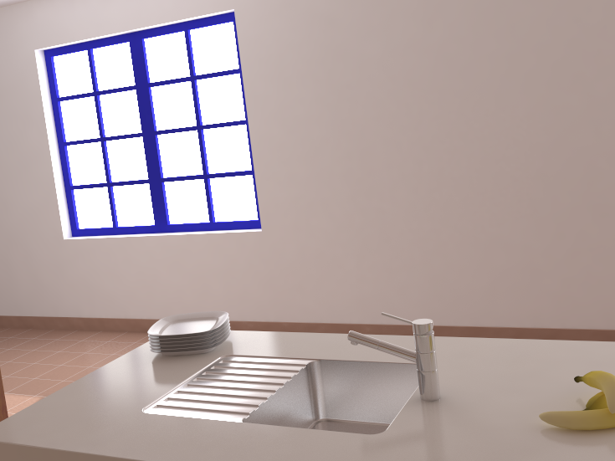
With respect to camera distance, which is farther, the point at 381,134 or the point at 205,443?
the point at 381,134

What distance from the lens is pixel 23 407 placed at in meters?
4.14

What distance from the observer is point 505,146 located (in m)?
4.11

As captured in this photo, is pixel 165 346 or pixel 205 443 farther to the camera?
pixel 165 346

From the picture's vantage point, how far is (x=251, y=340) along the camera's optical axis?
2208mm

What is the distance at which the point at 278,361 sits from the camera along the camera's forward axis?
6.60ft

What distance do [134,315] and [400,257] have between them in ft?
6.89

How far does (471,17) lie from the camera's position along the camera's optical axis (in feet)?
13.3

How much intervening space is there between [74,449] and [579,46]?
130 inches

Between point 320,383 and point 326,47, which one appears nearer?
point 320,383

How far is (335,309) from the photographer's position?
473 centimetres

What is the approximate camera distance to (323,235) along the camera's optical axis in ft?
15.3

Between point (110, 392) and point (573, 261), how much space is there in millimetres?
2936

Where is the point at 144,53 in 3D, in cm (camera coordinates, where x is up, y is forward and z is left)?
(123, 507, 114)

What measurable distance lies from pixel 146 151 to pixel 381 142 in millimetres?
1785

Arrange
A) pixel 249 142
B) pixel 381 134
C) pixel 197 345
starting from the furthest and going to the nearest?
pixel 249 142 → pixel 381 134 → pixel 197 345

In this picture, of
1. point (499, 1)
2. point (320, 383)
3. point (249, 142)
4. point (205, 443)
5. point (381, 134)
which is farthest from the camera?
point (249, 142)

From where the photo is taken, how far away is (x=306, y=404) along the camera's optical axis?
1955 millimetres

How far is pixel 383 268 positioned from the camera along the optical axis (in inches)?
179

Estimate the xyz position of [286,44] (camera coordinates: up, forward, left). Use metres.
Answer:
(1.14, 4.52, 0.13)

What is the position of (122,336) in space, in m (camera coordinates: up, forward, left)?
(-0.77, 5.34, 1.34)

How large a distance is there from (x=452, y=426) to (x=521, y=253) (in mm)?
2850

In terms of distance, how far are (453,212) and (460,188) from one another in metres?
0.15
